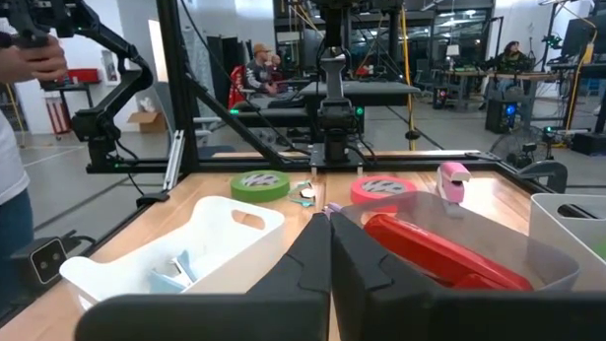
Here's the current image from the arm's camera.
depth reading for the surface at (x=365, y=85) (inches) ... 53.7
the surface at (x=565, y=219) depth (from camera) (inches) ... 15.9
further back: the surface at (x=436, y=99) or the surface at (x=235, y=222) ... surface at (x=436, y=99)
